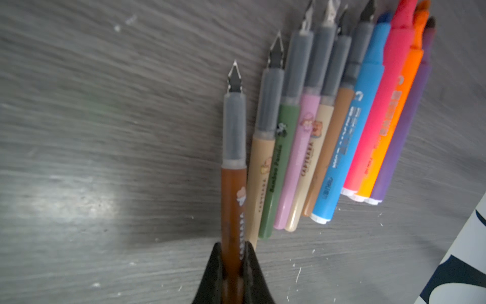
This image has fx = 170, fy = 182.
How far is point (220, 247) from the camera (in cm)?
8.4
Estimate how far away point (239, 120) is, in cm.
7.5
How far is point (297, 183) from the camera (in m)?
0.11
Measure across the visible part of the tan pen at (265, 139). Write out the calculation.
Actual size: about 1.2 cm
Edge pixels: (252, 138), (274, 141)
Apparent size = sqrt((274 - 252)^2 + (141 - 138)^2) = 22 px
